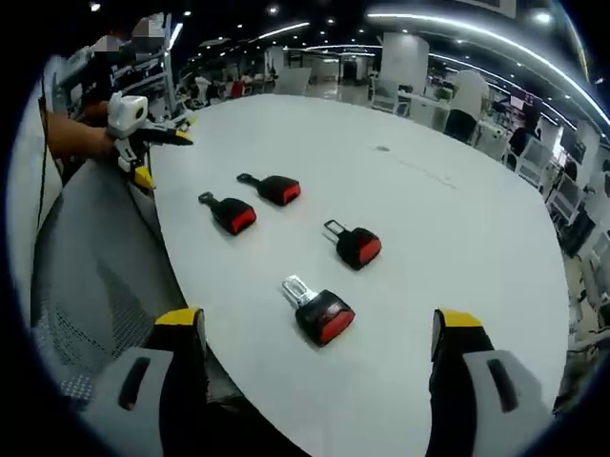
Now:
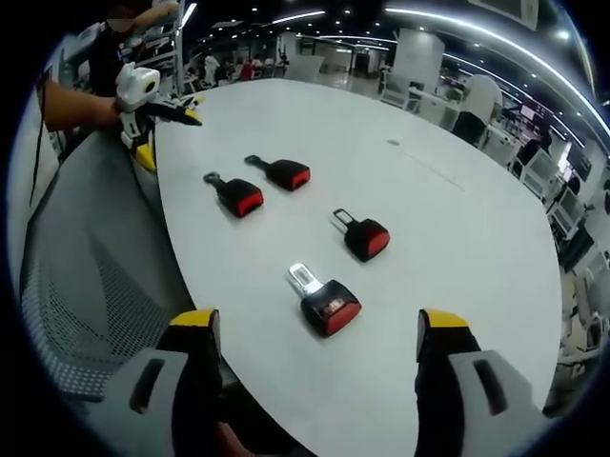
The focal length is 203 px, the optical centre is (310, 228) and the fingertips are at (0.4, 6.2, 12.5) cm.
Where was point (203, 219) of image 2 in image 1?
[200, 238]
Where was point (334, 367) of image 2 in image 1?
[333, 375]
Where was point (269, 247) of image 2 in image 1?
[263, 262]
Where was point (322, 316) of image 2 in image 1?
[317, 326]
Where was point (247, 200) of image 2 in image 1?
[240, 218]
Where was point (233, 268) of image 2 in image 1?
[229, 284]
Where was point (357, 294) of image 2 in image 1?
[350, 303]
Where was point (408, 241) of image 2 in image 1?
[401, 246]
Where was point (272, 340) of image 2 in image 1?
[269, 352]
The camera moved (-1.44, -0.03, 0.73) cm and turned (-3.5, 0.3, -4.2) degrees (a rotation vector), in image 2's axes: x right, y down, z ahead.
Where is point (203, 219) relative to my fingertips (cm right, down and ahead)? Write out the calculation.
Match in image 1: (200, 238)
Lens distortion: too large to triangulate
Depth ≈ 30.2 cm
Right of the camera ≈ -17.7 cm
Down from the camera ≈ -1.5 cm
From the fingertips = (right, down, depth) - fingertips = (-17.7, -1.5, 30.2) - (0.4, 6.2, 12.5) = (-18.1, -7.7, 17.7) cm
Would the fingertips close on that exact spot? no
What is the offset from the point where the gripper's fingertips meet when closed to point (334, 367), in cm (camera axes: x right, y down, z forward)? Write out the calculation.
Match in image 1: (333, 375)
Lens distortion: too large to triangulate
Depth ≈ 17.3 cm
Right of the camera ≈ 2.4 cm
Down from the camera ≈ 14.5 cm
From the fingertips = (right, down, depth) - fingertips = (2.4, 14.5, 17.3) - (0.4, 6.2, 12.5) = (2.0, 8.3, 4.8) cm
Would the fingertips close on that exact spot? no
